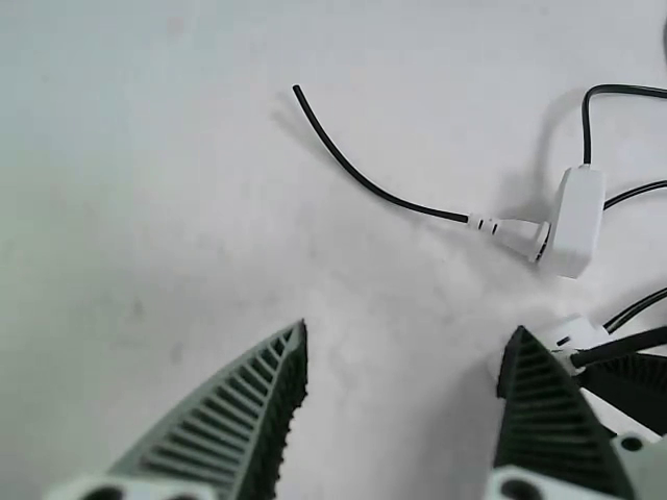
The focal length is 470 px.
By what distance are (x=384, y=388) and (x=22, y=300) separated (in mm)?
185

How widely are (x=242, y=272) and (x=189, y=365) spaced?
0.052m

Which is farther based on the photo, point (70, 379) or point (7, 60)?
point (7, 60)

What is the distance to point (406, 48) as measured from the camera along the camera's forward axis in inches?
11.98

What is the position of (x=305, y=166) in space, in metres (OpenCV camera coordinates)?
(-0.015, -0.048, 0.269)

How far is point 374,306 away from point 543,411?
0.143m

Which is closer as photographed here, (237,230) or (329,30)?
(237,230)

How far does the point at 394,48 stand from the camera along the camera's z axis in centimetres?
30.4

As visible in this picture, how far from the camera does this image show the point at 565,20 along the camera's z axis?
31.4 cm

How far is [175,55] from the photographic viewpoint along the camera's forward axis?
0.302 m

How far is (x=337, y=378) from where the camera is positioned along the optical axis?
22.2 centimetres

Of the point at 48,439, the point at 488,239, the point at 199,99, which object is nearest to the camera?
the point at 48,439

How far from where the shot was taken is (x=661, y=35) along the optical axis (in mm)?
309

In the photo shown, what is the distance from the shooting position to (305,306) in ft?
0.773

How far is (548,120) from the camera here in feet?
0.924

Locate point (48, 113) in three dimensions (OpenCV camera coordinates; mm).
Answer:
(-171, -83, 284)

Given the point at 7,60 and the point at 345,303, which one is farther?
the point at 7,60

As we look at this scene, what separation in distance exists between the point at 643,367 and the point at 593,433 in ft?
0.393

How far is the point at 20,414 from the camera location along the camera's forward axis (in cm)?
21.6

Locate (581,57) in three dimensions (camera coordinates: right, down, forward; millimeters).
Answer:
(158, -123, 301)

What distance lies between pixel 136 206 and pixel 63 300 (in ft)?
0.197

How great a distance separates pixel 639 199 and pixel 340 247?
167 mm

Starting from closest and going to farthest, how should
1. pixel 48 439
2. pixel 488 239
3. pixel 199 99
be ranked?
pixel 48 439, pixel 488 239, pixel 199 99
